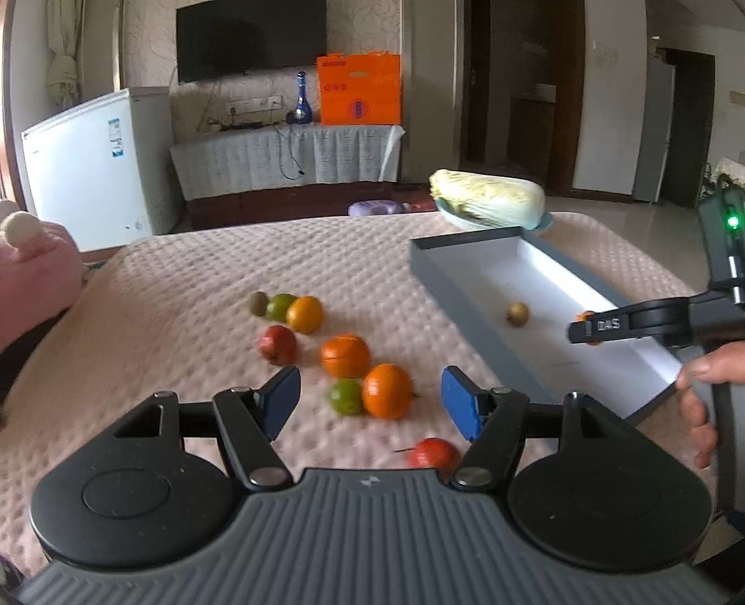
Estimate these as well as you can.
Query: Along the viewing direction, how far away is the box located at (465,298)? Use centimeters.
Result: ~29.9cm
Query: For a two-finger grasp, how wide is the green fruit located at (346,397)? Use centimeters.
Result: ~2.4cm
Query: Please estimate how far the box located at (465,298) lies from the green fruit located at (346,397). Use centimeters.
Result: ~13.7cm
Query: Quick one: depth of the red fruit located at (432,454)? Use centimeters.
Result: ~18.8cm
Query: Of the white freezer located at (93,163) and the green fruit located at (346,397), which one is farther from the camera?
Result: The white freezer
